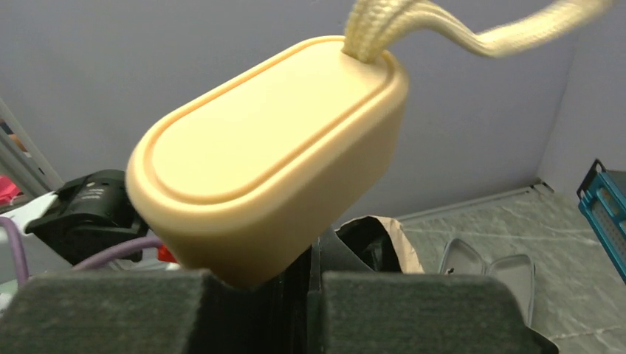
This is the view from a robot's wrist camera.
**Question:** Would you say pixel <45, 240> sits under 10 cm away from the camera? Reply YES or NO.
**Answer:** NO

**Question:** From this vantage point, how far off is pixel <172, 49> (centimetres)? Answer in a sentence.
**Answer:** It's 51.1 cm away.

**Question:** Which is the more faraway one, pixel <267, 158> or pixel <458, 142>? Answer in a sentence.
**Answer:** The more distant is pixel <458, 142>.

